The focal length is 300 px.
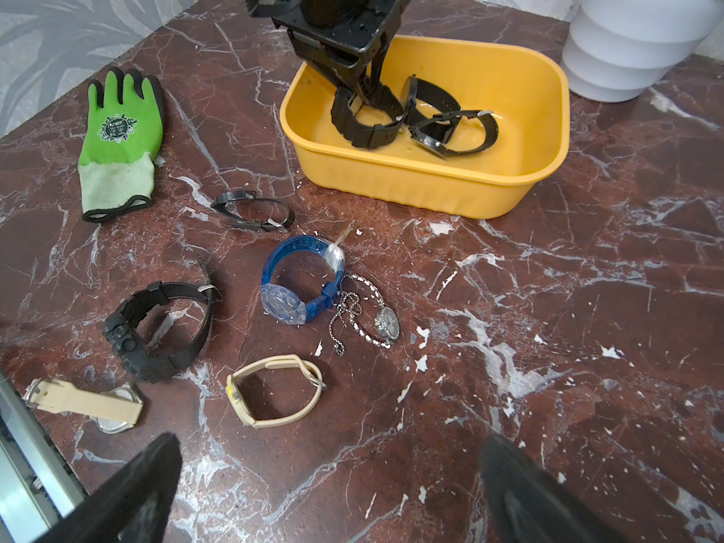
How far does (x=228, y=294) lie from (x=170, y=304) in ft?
0.18

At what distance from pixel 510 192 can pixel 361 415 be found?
0.663 ft

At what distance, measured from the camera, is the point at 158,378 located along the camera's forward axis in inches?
8.74

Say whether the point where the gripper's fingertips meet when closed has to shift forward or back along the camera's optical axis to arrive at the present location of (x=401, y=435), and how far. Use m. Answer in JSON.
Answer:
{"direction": "forward", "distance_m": 0.134}

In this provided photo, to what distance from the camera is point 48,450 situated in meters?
0.21

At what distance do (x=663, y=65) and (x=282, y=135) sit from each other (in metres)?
0.39

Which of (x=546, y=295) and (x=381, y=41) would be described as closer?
(x=381, y=41)

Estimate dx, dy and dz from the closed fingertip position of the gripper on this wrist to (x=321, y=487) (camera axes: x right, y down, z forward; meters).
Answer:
(-0.019, 0.090, 0.117)

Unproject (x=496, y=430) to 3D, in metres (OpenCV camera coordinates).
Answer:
(0.095, 0.107, 0.232)

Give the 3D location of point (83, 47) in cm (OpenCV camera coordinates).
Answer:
(-45.6, -34.3, 45.4)

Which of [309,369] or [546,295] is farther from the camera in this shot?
[546,295]

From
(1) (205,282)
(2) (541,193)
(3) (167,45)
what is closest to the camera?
(1) (205,282)

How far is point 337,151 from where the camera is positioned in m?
0.26

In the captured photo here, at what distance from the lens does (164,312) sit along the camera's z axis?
0.26m

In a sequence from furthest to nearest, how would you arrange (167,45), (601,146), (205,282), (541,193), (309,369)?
(167,45), (601,146), (541,193), (205,282), (309,369)

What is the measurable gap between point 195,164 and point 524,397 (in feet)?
1.27

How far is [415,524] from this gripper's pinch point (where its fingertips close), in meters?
0.16

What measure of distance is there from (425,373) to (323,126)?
276 mm

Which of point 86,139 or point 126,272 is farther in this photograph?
point 86,139

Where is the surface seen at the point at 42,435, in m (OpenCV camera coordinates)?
(-0.259, 0.125, 0.219)

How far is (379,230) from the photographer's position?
304 mm

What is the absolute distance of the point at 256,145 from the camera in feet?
1.16

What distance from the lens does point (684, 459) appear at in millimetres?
229

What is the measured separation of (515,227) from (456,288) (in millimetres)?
85

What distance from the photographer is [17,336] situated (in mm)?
250

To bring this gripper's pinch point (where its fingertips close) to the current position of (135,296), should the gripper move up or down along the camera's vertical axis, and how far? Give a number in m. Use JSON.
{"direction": "up", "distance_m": 0.032}

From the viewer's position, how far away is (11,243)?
29.3cm
